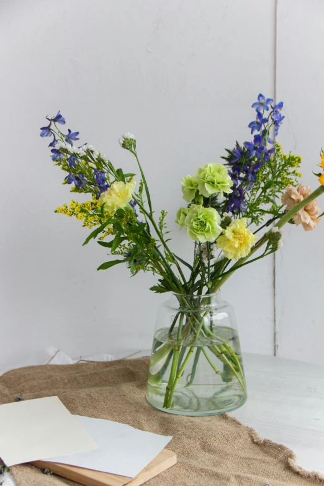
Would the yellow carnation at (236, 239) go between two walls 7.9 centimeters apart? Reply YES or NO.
YES.
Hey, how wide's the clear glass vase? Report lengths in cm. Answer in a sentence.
My estimate is 14.1 centimeters.
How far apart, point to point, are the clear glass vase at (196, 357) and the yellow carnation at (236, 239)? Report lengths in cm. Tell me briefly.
~20.9 centimeters
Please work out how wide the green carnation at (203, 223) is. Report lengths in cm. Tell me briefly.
Looks like 5.8 centimeters.
